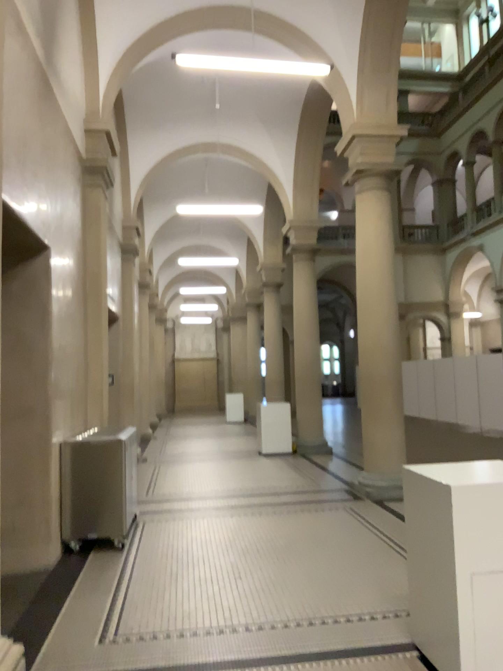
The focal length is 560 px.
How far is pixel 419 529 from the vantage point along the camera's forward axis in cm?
294

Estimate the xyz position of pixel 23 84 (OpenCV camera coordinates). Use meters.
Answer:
(-1.36, -1.48, 3.34)

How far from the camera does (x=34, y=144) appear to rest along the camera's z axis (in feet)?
12.8

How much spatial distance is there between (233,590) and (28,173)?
331cm

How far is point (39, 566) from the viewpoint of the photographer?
4.30 metres

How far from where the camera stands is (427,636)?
289cm

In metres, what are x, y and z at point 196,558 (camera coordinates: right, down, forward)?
(-0.47, 1.89, 4.72)

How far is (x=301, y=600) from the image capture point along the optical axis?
12.5 ft

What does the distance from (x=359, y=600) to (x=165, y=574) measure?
1537mm

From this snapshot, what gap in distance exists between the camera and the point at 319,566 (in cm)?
442

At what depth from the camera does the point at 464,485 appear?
271 cm

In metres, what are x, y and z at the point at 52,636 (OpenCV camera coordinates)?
(-1.20, 1.81, 3.36)

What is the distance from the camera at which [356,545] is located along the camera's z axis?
16.1 ft

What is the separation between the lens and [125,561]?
186 inches
